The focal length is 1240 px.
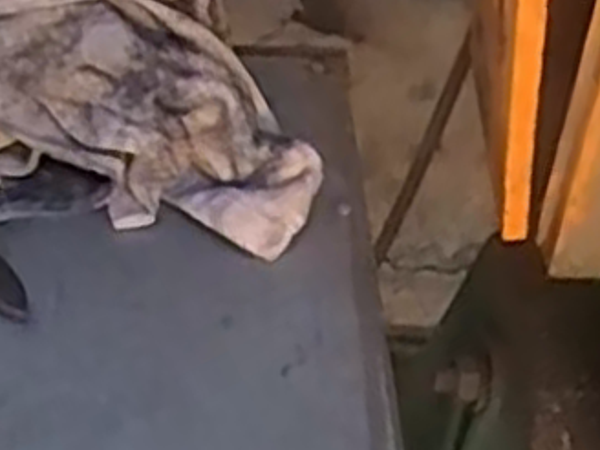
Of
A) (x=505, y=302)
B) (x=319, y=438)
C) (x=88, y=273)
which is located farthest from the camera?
(x=505, y=302)

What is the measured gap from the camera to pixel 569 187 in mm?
692

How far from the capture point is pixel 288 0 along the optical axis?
4.783 feet

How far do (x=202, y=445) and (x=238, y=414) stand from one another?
0.03 m

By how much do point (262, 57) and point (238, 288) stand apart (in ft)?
0.64

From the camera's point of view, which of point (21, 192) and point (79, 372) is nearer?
point (79, 372)

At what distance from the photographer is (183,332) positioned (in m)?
0.62

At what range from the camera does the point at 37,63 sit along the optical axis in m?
0.65

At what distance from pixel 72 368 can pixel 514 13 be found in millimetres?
286

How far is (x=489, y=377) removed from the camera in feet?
3.14

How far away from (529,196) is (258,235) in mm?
161

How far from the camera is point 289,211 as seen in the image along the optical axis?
662mm

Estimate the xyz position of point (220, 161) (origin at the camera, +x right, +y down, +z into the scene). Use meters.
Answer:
(-0.044, -0.035, 0.682)

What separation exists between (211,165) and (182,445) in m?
0.17

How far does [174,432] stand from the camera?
58.1cm

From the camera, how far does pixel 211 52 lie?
0.66m

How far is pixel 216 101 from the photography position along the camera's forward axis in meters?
0.65

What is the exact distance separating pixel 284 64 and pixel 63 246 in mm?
198

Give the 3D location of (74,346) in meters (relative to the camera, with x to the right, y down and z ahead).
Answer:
(-0.112, 0.060, 0.614)

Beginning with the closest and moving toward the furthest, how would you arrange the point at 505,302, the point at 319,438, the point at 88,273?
1. the point at 319,438
2. the point at 88,273
3. the point at 505,302

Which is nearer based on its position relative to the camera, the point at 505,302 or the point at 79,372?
the point at 79,372

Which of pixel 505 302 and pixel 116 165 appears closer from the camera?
pixel 116 165

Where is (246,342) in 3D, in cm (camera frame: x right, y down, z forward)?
(-2.7, 5.9, 62.1)
